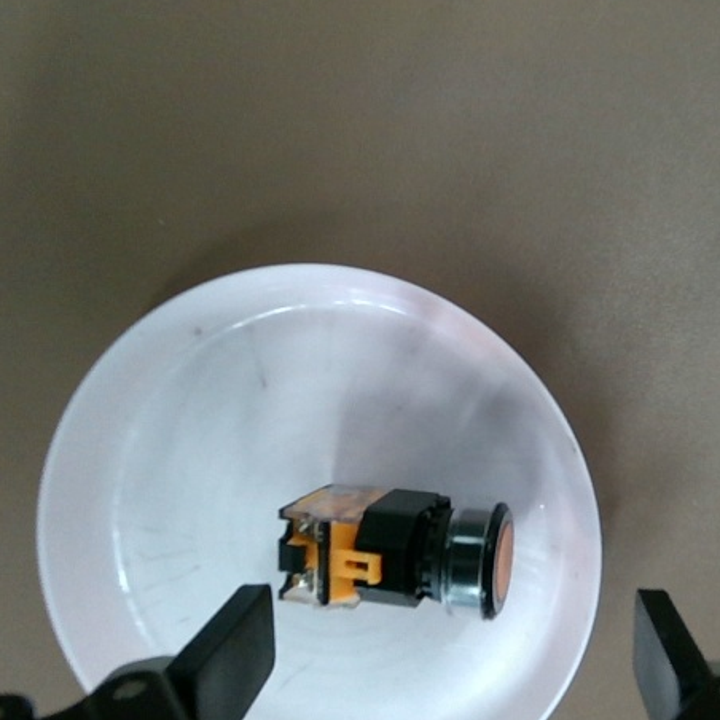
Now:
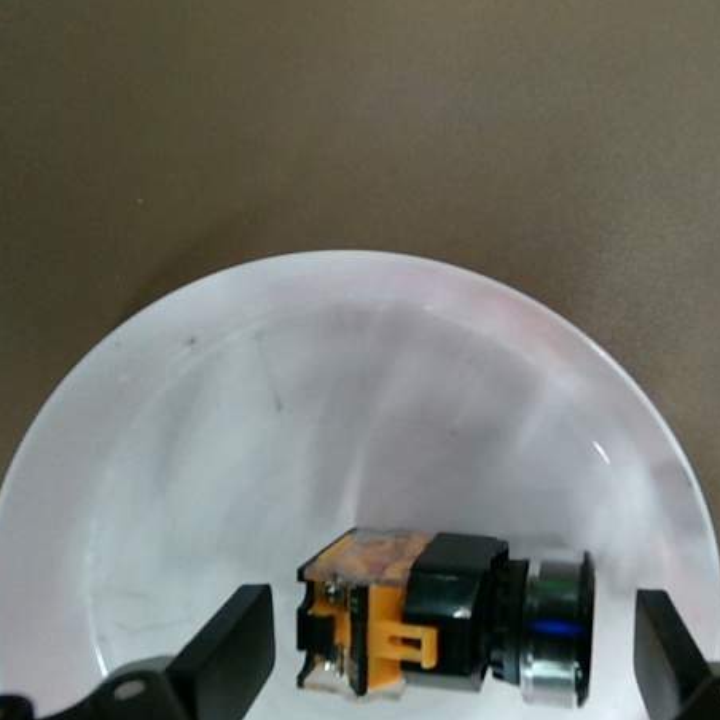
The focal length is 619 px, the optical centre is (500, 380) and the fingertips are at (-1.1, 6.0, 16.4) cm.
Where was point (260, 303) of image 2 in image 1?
[250, 303]
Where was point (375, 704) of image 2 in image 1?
[336, 611]
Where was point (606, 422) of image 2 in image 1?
[523, 408]
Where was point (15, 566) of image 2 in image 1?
[60, 502]
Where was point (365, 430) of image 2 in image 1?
[336, 406]
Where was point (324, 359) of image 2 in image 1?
[301, 348]
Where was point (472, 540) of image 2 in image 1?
[417, 494]
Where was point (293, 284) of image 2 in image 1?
[277, 289]
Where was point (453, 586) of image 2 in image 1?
[394, 525]
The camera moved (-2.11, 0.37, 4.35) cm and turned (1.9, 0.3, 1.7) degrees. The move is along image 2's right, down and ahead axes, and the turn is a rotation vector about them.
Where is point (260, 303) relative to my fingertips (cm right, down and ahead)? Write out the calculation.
Match in image 1: (250, 303)
Lens distortion: small
Corrected for the turn = (250, 303) rotated by (-1.9, -0.3, -1.7) degrees = (245, 331)
Parallax in y = 331 − 303 = 28 px
Pixels from centre = 331 − 380 = -49 px
Depth = (focal length × move down − pixels from centre × move ahead) / parallax = (619 × 0.37 − (-49) × 4.35) / 28 = (229.03 − (-213.15)) / 28 = 442.18 / 28 = 15.8 cm
Right of the camera = (x − centre x) × depth / focal length = (260 − 500) × 15.8 / 619 = -6.1 cm
Down from the camera = (y − centre y) × depth / focal length = (303 − 380) × 15.8 / 619 = -2.0 cm
From the fingertips = (right, down, depth) − fingertips = (-6.1, -2.0, 15.8) − (-1.1, 6.0, 16.4) = (-5.0, -8.0, -0.6) cm
If I closed now, would that point be between the fingertips? no
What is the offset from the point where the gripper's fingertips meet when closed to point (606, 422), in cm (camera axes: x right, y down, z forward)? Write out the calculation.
Match in image 1: (523, 408)
Lens distortion: small
Corrected for the turn = (523, 408) rotated by (-1.9, -0.3, -1.7) degrees = (521, 428)
Parallax in x = 521 − 606 = -85 px
Pixels from centre = 521 − 500 = 21 px
Depth = (focal length × move right − pixels from centre × move ahead) / parallax = (619 × (-2.11) − 21 × 4.35) / (-85) = (-1306.09 − 91.35) / (-85) = -1397.44 / (-85) = 16.4 cm
Right of the camera = (x − centre x) × depth / focal length = (606 − 500) × 16.4 / 619 = 2.8 cm
Down from the camera = (y − centre y) × depth / focal length = (422 − 380) × 16.4 / 619 = 1.1 cm
From the fingertips = (right, down, depth) − fingertips = (2.8, 1.1, 16.4) − (-1.1, 6.0, 16.4) = (3.9, -4.9, 0.0) cm
If I closed now, would that point be between the fingertips? no
